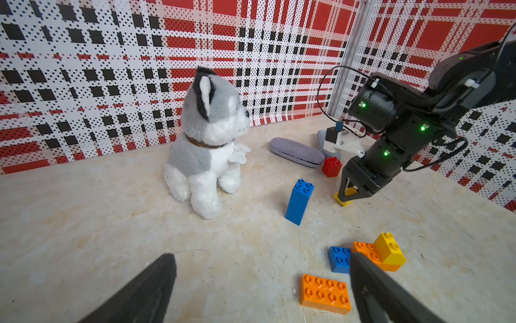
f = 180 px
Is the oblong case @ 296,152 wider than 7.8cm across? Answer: no
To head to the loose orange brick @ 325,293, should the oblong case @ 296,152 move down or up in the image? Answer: down
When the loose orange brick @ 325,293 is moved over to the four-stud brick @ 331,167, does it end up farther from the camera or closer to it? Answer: farther
